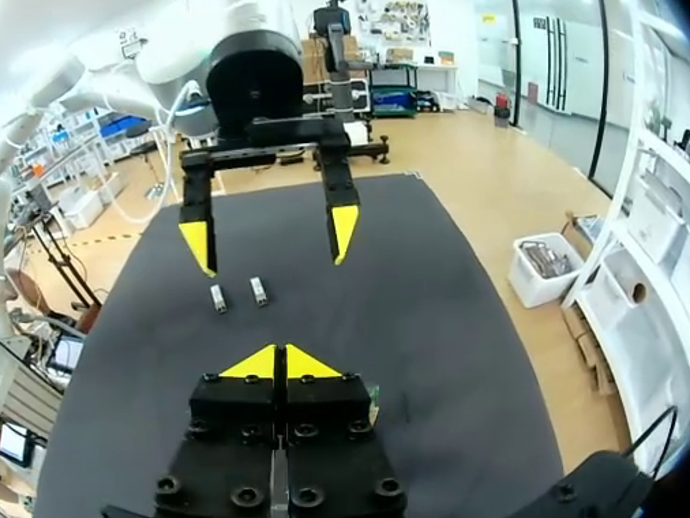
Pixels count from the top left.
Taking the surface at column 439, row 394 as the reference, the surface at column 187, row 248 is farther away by eight inches.
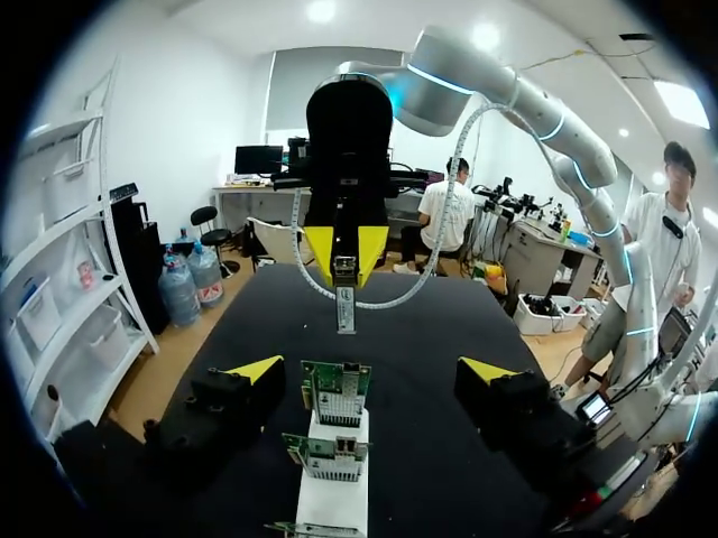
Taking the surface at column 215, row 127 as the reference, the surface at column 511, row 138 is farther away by eighteen inches.
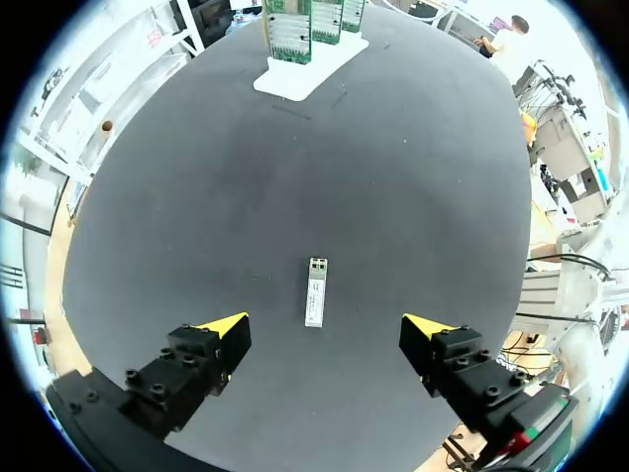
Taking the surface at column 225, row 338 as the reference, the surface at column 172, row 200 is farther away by four inches.
